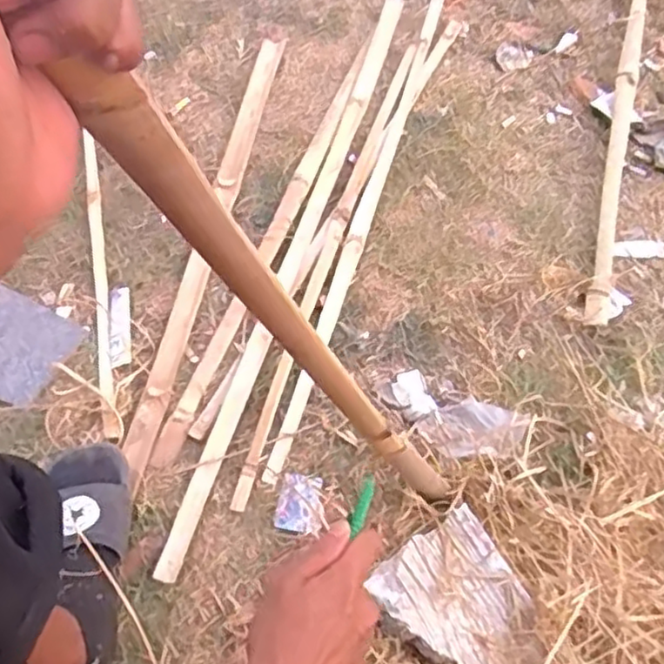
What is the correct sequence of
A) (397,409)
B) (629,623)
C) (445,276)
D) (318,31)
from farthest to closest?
(318,31) > (445,276) > (397,409) > (629,623)

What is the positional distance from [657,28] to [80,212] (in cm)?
94.9

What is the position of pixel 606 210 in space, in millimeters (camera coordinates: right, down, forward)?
(369, -164, 900)

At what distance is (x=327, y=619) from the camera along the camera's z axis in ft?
1.377

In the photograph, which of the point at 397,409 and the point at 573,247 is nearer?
the point at 397,409

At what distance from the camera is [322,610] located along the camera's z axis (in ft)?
1.385

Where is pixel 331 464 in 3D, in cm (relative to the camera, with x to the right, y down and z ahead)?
(-0.1, 14.7, 75.1)

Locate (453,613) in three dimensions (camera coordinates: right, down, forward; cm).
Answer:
(11.3, 26.1, 62.5)

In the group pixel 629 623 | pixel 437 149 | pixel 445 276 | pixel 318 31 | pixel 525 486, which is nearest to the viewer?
pixel 629 623

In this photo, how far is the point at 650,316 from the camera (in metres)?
0.835

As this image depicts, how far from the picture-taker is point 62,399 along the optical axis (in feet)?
2.585

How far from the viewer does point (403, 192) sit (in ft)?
3.040

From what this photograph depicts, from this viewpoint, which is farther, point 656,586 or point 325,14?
point 325,14

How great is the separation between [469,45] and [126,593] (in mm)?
918

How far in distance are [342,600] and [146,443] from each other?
0.404 metres

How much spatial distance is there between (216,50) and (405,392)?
0.657 meters

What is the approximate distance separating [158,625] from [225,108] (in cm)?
72.5

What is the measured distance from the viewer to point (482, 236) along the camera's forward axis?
0.893 metres

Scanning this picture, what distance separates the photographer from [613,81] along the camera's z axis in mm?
1039

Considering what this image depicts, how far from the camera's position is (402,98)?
1008 millimetres

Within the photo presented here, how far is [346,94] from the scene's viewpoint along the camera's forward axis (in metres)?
1.012

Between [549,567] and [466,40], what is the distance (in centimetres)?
81.1

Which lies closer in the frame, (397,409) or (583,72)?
(397,409)
